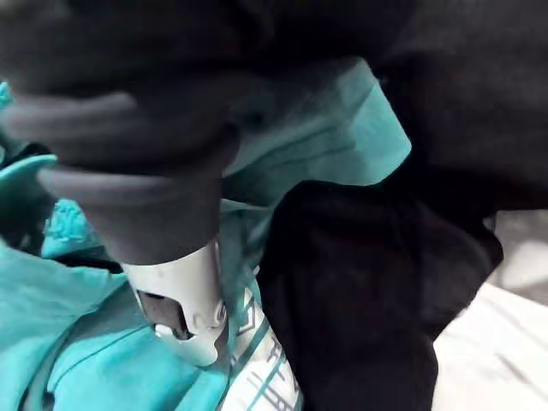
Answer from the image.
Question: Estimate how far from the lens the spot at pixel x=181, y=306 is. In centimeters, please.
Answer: Its depth is about 7.0 cm.

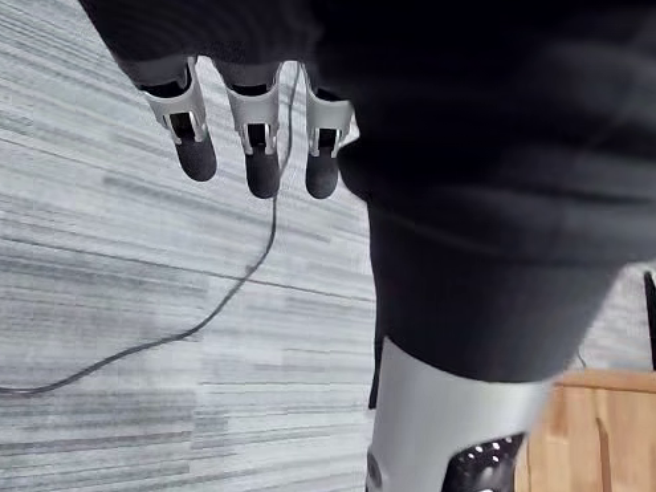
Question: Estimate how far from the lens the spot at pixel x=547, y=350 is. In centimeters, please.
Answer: Its depth is about 7.1 cm.

